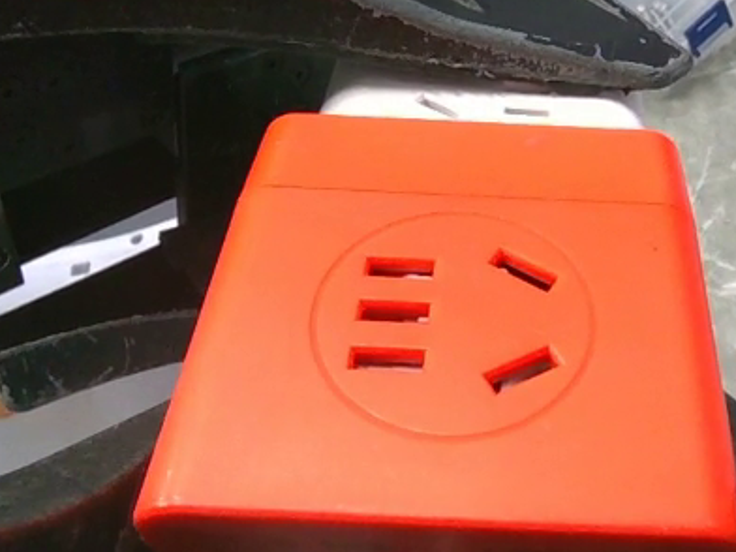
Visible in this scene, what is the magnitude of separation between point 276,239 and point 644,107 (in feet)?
1.311

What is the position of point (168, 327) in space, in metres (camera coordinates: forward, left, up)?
(0.180, 0.041, -0.011)

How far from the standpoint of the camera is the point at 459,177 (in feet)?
0.341

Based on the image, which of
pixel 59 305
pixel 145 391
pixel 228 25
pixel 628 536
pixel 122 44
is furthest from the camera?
pixel 145 391

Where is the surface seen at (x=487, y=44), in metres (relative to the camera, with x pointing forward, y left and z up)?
(0.129, -0.019, 0.037)

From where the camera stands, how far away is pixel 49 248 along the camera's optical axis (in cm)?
18.2

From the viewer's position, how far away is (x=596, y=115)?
127 mm

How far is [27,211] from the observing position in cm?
17.2

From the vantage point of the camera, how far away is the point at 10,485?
0.086 m

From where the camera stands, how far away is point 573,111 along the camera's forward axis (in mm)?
128

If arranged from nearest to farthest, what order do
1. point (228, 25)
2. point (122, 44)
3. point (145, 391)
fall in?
point (228, 25), point (122, 44), point (145, 391)

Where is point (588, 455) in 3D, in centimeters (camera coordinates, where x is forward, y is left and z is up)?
(8.0, -2.2, -1.8)

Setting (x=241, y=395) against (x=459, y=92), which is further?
(x=459, y=92)

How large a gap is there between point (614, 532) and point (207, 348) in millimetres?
47

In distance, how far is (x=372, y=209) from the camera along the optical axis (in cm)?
10.2

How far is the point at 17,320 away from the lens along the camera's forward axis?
0.173 metres

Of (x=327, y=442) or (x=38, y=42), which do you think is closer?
(x=327, y=442)

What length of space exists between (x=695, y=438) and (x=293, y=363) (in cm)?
4.3

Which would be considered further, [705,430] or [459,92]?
[459,92]

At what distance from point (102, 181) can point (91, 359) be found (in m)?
0.037

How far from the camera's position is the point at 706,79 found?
433 mm

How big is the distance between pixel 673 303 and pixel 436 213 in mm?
31

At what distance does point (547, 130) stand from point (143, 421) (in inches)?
2.51
